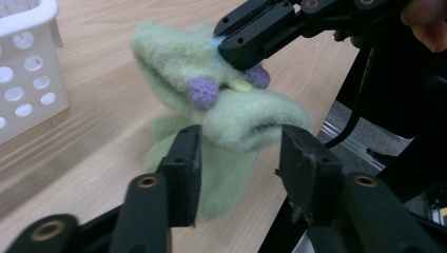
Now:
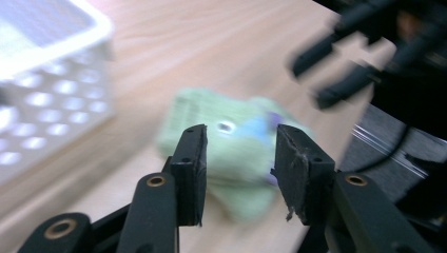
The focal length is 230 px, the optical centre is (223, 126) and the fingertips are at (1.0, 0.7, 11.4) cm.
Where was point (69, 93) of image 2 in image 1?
[7, 81]
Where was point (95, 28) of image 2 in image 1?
[37, 8]
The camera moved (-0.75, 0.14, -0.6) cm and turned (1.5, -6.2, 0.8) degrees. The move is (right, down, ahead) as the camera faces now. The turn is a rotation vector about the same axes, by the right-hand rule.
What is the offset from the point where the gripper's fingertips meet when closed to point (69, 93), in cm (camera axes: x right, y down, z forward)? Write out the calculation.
In image 1: (7, 81)
Lens distortion: small
Without the rotation = (7, 81) rotated by (-1.5, 6.2, -0.8) degrees = (50, 93)
Parallax in x = 50 - 69 = -19 px
Pixels from centre = 50 - 223 = -173 px
Depth = (focal length · move right - pixels from centre · move ahead) / parallax = (230 · (-0.75) - (-173) · (-0.6)) / (-19) = (-172.5 - 103.8) / (-19) = -276.3 / (-19) = 14.5 cm
Right of the camera ≈ -9.9 cm
Down from the camera ≈ -2.1 cm
From the fingertips = (right, down, depth) - fingertips = (-9.9, -2.1, 14.5) - (1.0, 0.7, 11.4) = (-10.9, -2.8, 3.1) cm
Would closing now pinch that exact spot? no
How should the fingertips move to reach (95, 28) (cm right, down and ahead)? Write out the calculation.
In image 1: (37, 8)
Lens distortion: small
Without the rotation = (37, 8) rotated by (-1.5, 6.2, -0.8) degrees = (75, 26)
Parallax in x = 75 - 95 = -20 px
Pixels from centre = 75 - 223 = -148 px
Depth = (focal length · move right - pixels from centre · move ahead) / parallax = (230 · (-0.75) - (-148) · (-0.6)) / (-20) = (-172.5 - 88.8) / (-20) = -261.3 / (-20) = 13.1 cm
Right of the camera = (x - centre x) · depth / focal length = (95 - 223) · 13.1 / 230 = -7.3 cm
Down from the camera = (y - centre y) · depth / focal length = (28 - 126) · 13.1 / 230 = -5.6 cm
From the fingertips = (right, down, depth) - fingertips = (-7.3, -5.6, 13.1) - (1.0, 0.7, 11.4) = (-8.3, -6.3, 1.7) cm
Would closing now pinch that exact spot? no
